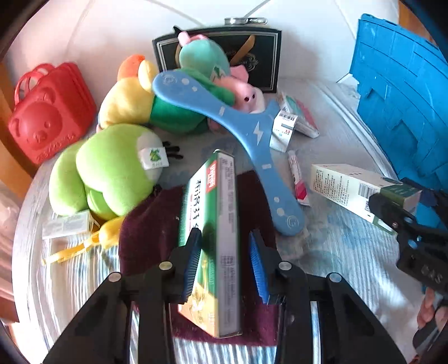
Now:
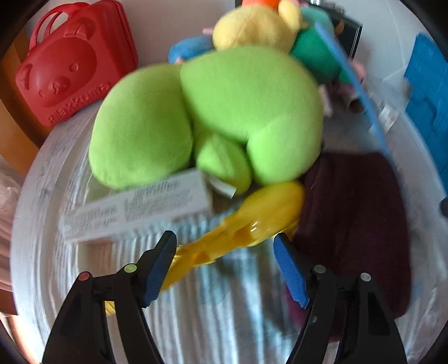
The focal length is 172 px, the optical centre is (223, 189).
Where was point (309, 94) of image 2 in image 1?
[126, 159]
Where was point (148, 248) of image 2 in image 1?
hidden
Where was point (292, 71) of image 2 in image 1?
[118, 145]
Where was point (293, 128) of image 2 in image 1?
[114, 185]
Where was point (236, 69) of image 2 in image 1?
[91, 154]
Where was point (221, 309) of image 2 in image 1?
hidden
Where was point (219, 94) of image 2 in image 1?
[85, 171]
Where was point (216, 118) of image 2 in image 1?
[87, 183]
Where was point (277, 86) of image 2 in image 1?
[105, 161]
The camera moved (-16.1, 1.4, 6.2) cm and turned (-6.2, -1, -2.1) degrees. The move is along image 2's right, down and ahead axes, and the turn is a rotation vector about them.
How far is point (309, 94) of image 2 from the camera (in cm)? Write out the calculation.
In image 1: (126, 159)
Lens distortion: too large to triangulate
Depth ~ 9.8 cm
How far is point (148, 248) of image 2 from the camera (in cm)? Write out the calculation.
In image 1: hidden, so can't triangulate
Depth ~ 14.0 cm
